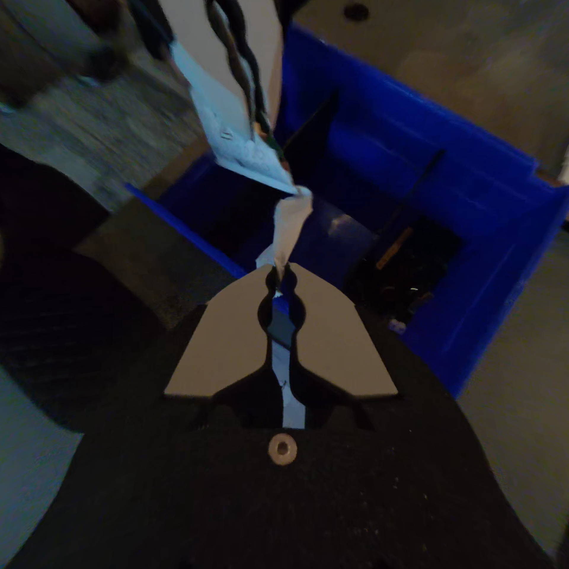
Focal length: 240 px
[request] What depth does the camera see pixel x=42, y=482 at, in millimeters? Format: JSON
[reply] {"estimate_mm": 221}
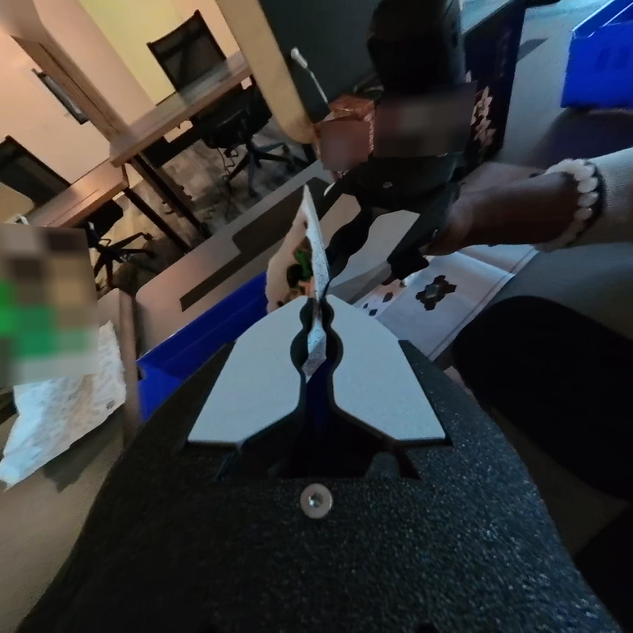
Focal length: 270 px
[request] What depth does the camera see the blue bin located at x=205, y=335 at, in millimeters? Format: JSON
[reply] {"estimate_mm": 355}
